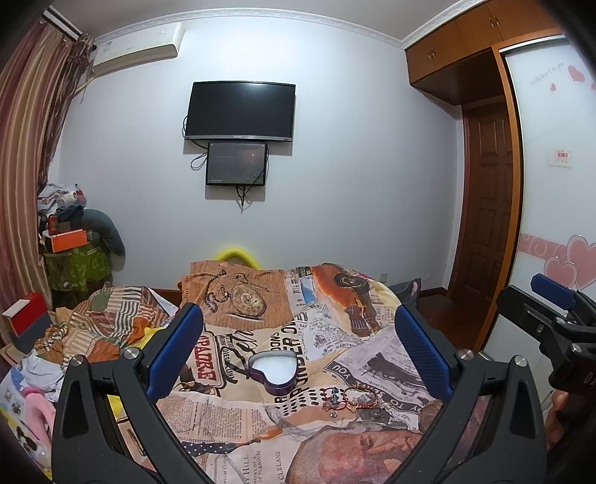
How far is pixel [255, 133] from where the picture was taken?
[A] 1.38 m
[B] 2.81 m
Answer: [A] 1.38 m
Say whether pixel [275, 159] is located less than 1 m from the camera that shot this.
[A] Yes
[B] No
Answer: [B] No
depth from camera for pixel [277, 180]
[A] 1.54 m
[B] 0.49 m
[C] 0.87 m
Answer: [A] 1.54 m
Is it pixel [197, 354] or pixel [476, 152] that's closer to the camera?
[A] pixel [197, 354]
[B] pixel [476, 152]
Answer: [A] pixel [197, 354]
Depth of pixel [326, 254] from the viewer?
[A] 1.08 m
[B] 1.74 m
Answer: [B] 1.74 m
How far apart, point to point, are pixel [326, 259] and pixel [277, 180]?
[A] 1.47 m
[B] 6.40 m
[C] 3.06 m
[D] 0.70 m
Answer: [D] 0.70 m
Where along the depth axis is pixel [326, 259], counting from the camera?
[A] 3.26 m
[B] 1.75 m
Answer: [B] 1.75 m
